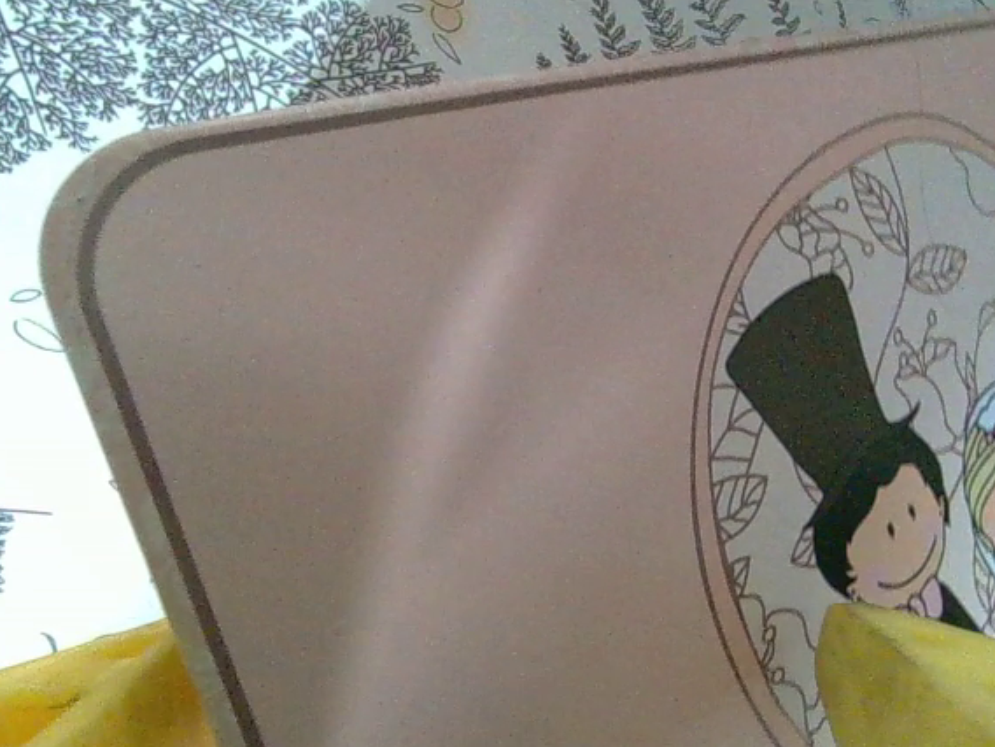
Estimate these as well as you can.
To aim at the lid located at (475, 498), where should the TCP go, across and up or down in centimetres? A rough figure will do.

left 1 cm, up 3 cm

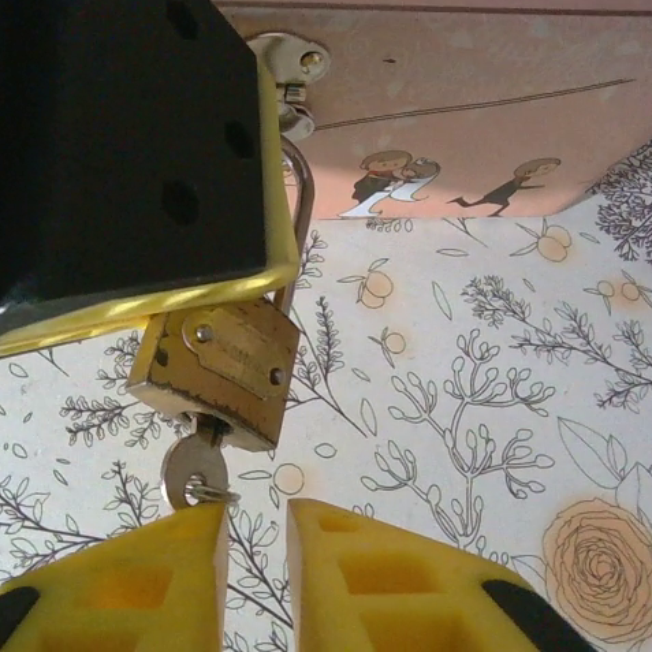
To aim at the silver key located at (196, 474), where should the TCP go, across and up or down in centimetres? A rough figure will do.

left 1 cm, up 1 cm

